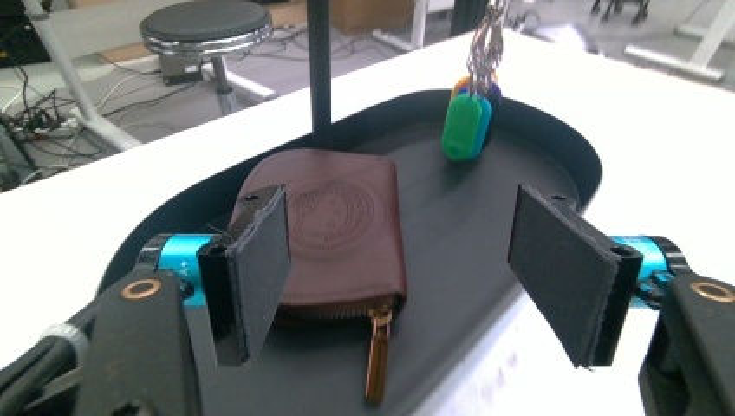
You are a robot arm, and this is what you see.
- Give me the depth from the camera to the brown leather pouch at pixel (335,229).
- 7.2 inches.
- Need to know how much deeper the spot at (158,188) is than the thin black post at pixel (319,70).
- 1.9 inches.
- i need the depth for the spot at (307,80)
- 72.6 inches.
